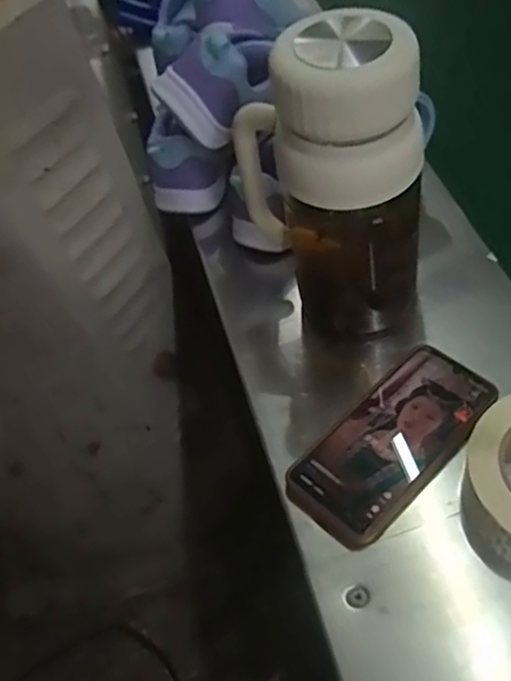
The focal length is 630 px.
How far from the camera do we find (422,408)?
1.469ft

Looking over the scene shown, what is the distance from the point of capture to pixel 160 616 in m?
1.098

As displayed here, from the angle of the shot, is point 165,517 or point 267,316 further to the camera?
point 165,517

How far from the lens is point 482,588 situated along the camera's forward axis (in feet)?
1.198

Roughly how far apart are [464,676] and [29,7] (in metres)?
0.579

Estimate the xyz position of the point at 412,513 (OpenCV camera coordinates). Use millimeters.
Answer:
(108, 119, 407)

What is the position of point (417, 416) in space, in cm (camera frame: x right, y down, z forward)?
(12.0, 5.7, 44.6)

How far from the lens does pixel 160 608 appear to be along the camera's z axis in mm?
1103

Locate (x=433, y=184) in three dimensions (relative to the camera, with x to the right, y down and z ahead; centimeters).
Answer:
(18.1, -15.1, 64.1)

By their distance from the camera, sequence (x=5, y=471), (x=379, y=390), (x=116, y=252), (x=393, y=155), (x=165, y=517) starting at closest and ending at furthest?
(x=393, y=155) < (x=379, y=390) < (x=116, y=252) < (x=5, y=471) < (x=165, y=517)

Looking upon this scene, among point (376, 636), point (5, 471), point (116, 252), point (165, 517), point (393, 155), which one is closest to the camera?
point (376, 636)

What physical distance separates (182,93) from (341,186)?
192 millimetres

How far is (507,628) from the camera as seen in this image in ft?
1.132

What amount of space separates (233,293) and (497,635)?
0.443m

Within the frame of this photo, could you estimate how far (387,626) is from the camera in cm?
36.3

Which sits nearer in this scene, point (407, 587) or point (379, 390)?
point (407, 587)

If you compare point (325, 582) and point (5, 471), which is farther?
point (5, 471)

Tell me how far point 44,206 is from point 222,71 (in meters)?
0.212

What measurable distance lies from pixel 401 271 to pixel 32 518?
0.712 m

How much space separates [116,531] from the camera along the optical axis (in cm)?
103.4

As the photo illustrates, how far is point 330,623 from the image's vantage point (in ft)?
1.222

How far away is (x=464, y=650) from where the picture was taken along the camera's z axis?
0.344 metres

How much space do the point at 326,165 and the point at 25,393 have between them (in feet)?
1.644
